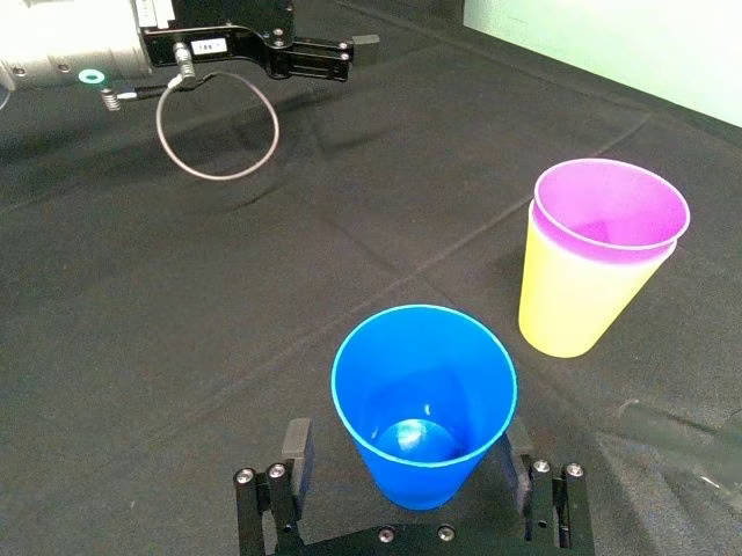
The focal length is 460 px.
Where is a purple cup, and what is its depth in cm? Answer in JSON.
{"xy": [611, 209], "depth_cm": 22.8}
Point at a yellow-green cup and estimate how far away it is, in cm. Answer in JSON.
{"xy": [574, 307], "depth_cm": 21.5}
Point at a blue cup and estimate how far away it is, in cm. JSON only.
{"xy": [423, 382], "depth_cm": 20.7}
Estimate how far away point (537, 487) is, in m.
0.14
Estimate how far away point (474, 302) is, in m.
0.28
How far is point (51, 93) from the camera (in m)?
0.50
